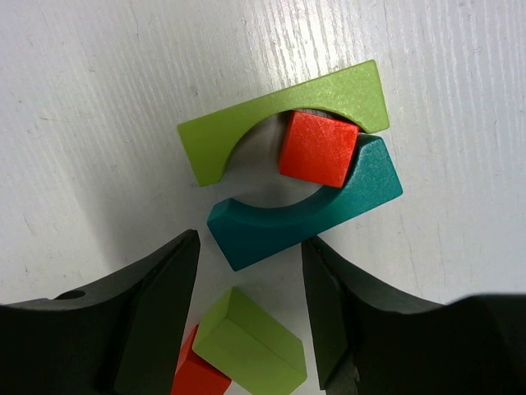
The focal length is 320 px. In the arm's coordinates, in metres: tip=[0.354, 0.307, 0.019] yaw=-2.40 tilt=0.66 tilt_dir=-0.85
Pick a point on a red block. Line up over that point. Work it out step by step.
Red block: pixel (318, 144)
Where the gripper would land: (249, 238)
Offset right in the image: about 0.026 m
Offset up in the image: about 0.044 m
Image right, in the arm's axes = (cos(yaw), sin(yaw)) = (cos(-2.40), sin(-2.40)) = (-0.737, -0.675)
Image up, in the arm's axes = (-sin(yaw), cos(yaw)) = (0.675, -0.737)
Move = offset right * image right + offset up * image up = 0.026 * (-0.737, -0.675) + 0.044 * (0.675, -0.737) = (0.011, -0.050) m
Goal = tip + move = (0.354, 0.307) + (0.011, -0.050) = (0.365, 0.257) m
Distance to move = sqrt(0.011^2 + (-0.050)^2) = 0.051 m
Lined up before moving (within 0.02 m)? 0.051 >= 0.02, so no
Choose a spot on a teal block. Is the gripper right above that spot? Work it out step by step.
Teal block: pixel (249, 234)
Where the gripper would land: (249, 238)
Offset right in the image: about 0.000 m
Offset up in the image: about 0.008 m
Image right, in the arm's axes = (cos(yaw), sin(yaw)) = (cos(-2.40), sin(-2.40)) = (-0.737, -0.675)
Image up, in the arm's axes = (-sin(yaw), cos(yaw)) = (0.675, -0.737)
Move = offset right * image right + offset up * image up = 0.000 * (-0.737, -0.675) + 0.008 * (0.675, -0.737) = (0.005, -0.006) m
Goal = tip + move = (0.354, 0.307) + (0.005, -0.006) = (0.359, 0.301) m
Distance to move = sqrt(0.005^2 + (-0.006)^2) = 0.008 m
Lined up (within 0.02 m)? 0.008 < 0.02, so yes
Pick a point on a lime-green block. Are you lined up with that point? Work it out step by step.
Lime-green block: pixel (240, 339)
Where the gripper would land: (249, 238)
Offset right in the image: about -0.004 m
Offset up in the image: about -0.041 m
Image right, in the arm's axes = (cos(yaw), sin(yaw)) = (cos(-2.40), sin(-2.40)) = (-0.737, -0.675)
Image up, in the arm's axes = (-sin(yaw), cos(yaw)) = (0.675, -0.737)
Move = offset right * image right + offset up * image up = -0.004 * (-0.737, -0.675) + (-0.041) * (0.675, -0.737) = (-0.025, 0.033) m
Goal = tip + move = (0.354, 0.307) + (-0.025, 0.033) = (0.329, 0.340) m
Distance to move = sqrt((-0.025)^2 + 0.033^2) = 0.041 m
Lined up (within 0.02 m)? 0.041 >= 0.02, so no
